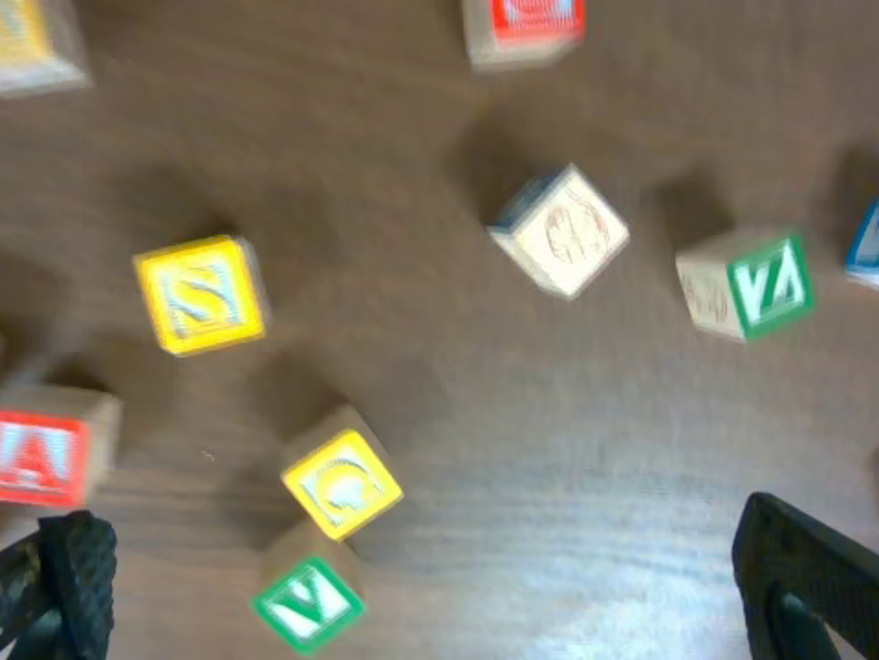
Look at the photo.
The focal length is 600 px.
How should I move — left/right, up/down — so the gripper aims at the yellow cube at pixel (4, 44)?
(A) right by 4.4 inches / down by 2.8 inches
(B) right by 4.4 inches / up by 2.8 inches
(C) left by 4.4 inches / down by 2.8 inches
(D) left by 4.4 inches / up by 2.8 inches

(D)

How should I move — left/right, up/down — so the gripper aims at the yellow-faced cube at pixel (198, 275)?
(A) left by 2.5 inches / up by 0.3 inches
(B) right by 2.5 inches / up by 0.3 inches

(A)

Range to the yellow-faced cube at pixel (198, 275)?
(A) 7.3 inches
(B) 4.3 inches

(A)

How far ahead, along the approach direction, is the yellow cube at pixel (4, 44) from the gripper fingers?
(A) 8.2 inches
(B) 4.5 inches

(B)

